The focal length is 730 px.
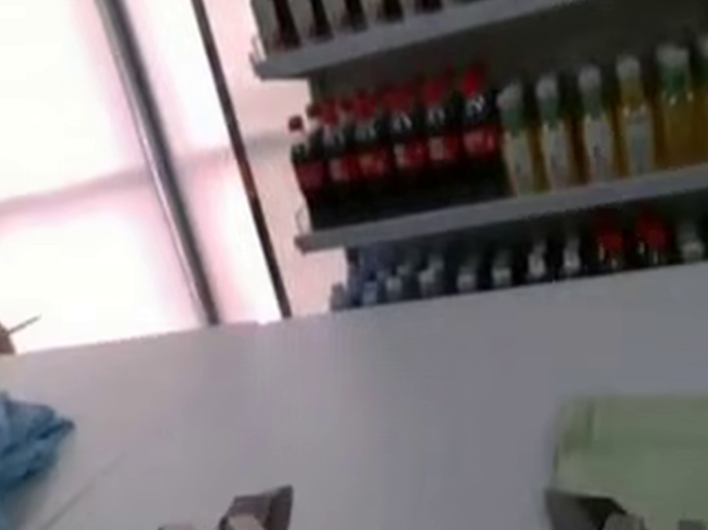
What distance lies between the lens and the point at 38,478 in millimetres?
590

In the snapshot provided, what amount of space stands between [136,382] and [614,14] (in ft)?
4.205

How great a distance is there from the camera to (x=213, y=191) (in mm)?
2298

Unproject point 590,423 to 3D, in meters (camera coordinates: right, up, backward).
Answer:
(0.150, -0.101, -0.447)

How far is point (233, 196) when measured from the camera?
2287mm

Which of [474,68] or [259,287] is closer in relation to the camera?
[474,68]

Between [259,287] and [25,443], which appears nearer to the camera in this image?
[25,443]

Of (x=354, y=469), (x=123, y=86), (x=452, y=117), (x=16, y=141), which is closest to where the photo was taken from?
(x=354, y=469)

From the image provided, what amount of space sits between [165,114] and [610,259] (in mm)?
1456

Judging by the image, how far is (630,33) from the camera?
154.7cm

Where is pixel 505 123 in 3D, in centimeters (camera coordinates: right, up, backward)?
(28.2, 26.0, -136.2)

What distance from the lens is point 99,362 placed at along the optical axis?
32.73 inches

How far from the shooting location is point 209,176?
228.7 cm

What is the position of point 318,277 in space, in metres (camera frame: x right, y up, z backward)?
(-0.100, -0.038, -2.109)

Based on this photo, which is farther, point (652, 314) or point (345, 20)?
point (345, 20)

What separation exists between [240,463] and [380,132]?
1005 mm

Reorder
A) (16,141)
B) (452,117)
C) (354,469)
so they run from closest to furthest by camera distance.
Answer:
(354,469), (452,117), (16,141)

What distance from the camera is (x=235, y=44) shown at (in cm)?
201.9

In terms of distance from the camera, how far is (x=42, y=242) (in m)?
2.557

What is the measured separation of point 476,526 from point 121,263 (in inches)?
89.47

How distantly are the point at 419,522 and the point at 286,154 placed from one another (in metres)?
1.738

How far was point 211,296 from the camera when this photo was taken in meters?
2.419

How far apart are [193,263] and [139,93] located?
0.542 metres
